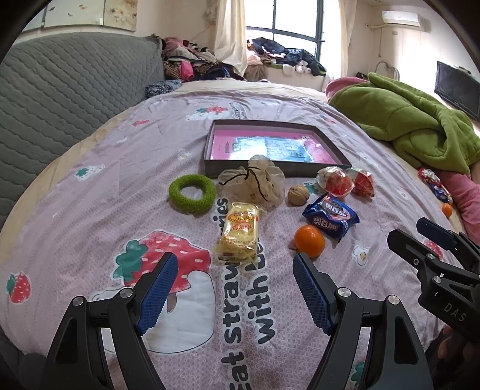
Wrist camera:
Sorting detections by x ascending, would the blue candy wrapper come after or before an object sitting exactly at the image centre?
after
Turning the camera which way, right or left, would fail to move the blue candy wrapper toward the centre of the frame?
left
